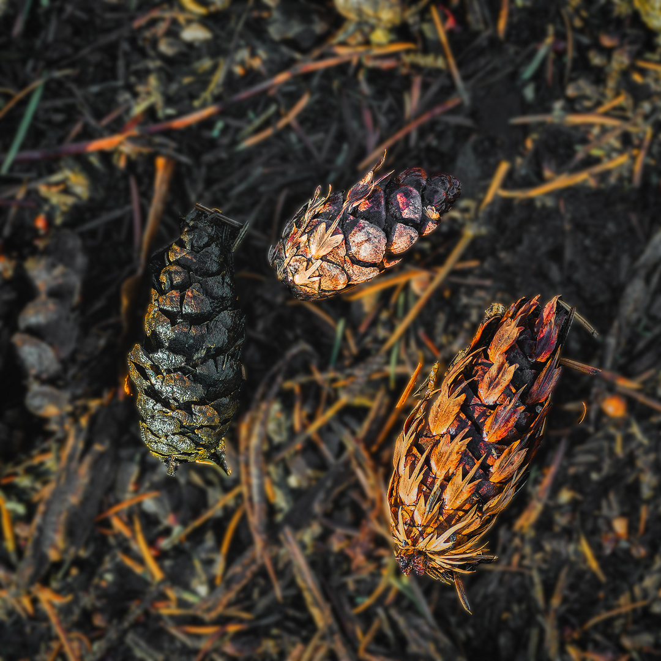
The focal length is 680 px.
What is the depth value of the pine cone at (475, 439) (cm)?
13.3 cm

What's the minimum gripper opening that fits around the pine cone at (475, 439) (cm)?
2.5 cm

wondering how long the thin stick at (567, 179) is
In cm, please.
3.7 cm

